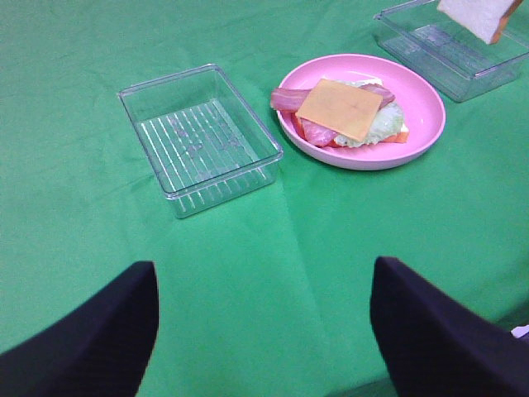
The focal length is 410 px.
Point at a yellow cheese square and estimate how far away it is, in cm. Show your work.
Location: (335, 105)
Endpoints: (309, 94), (372, 119)
Apparent size = sqrt((372 - 309)**2 + (119 - 94)**2) = 68 px
Actual size ~ 8.4 cm
Distance from the camera = focal length * actual size / apparent size = 410 * 8.4 / 68 = 50.6 cm
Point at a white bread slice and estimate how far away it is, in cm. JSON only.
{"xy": [485, 16], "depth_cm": 58.9}
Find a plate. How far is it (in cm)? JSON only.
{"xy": [421, 103], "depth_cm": 53.8}
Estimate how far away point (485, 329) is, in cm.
8.0
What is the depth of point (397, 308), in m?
0.102
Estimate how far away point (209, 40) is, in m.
0.667
